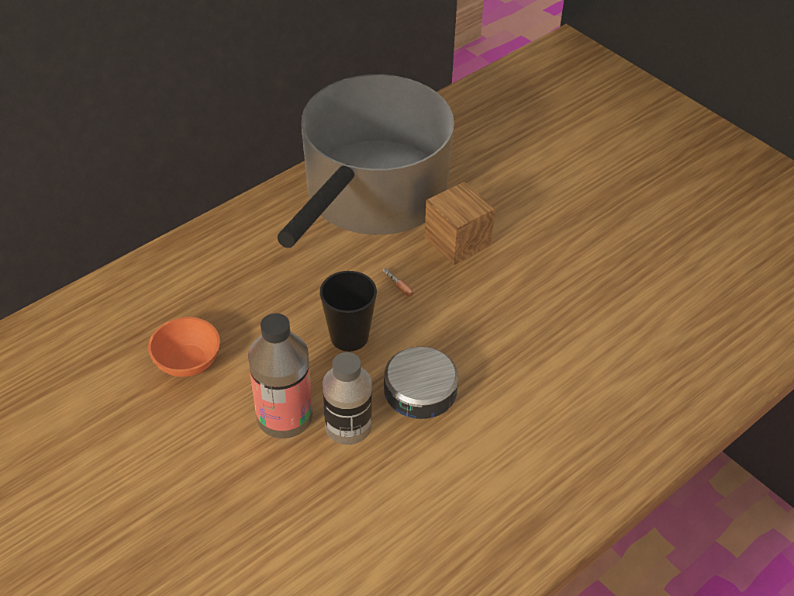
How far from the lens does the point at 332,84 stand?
145.4cm

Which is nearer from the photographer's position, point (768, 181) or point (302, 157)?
point (768, 181)

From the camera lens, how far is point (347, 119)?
151.0cm

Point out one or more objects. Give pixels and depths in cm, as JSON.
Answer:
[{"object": "bowl", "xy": [184, 346], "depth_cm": 128.5}, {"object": "can", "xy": [420, 382], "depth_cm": 121.4}]

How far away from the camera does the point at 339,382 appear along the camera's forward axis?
1.14 m

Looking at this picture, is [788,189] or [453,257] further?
[788,189]

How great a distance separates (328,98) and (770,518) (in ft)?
3.58

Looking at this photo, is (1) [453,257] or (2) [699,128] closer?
(1) [453,257]

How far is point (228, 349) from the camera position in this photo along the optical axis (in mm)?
1288

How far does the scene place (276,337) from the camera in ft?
3.61

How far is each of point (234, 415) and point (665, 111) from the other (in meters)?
0.82

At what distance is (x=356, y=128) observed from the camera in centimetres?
152.7

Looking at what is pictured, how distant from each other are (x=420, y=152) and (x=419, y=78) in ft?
1.82

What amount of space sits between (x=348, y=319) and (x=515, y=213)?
340mm

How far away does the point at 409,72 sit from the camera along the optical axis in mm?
2016

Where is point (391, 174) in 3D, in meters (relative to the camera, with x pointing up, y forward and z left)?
(0.155, 1.344, 0.006)

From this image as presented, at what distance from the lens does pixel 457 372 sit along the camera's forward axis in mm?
1229

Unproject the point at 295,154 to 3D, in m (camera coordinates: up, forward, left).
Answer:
(0.258, 1.933, 0.184)
